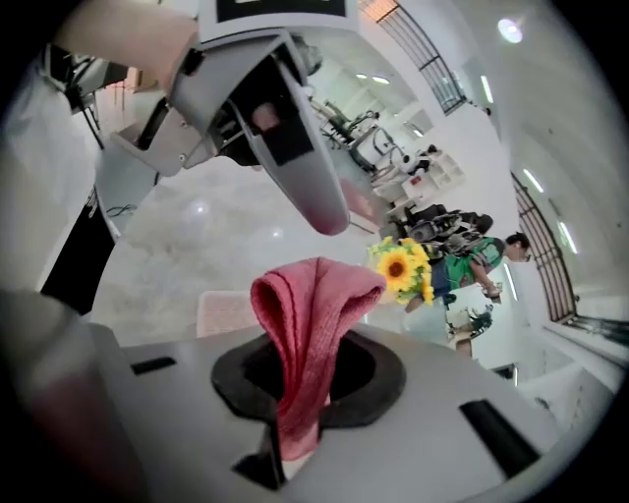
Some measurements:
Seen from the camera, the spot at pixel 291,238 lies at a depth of 29.7 centimeters.
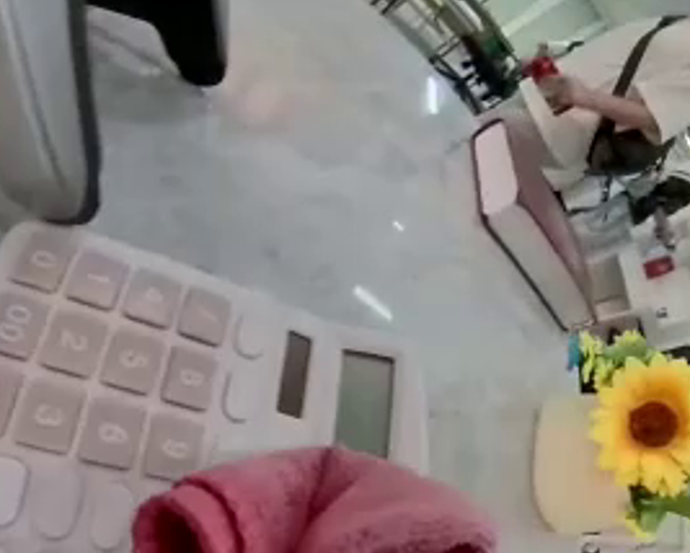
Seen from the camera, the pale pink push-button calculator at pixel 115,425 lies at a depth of 8.5 centimeters.
